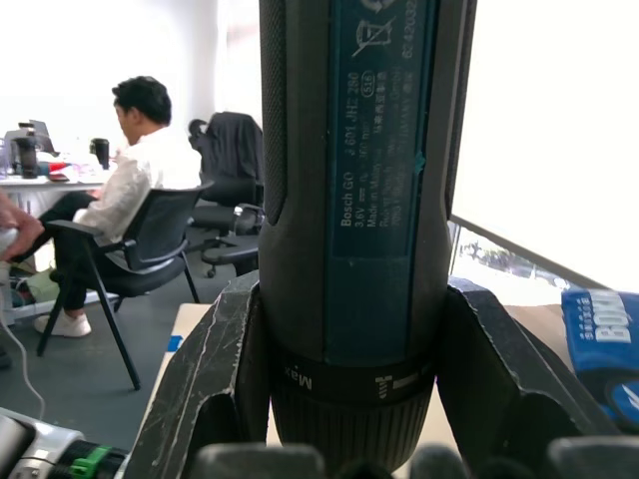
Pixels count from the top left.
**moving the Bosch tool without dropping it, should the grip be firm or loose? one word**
firm

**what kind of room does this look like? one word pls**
office

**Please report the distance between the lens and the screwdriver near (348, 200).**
62 mm

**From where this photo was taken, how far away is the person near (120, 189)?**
1396 mm

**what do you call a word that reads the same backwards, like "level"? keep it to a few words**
a palindrome

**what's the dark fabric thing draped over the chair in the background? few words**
a black jacket

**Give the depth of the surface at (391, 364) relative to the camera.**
73 mm

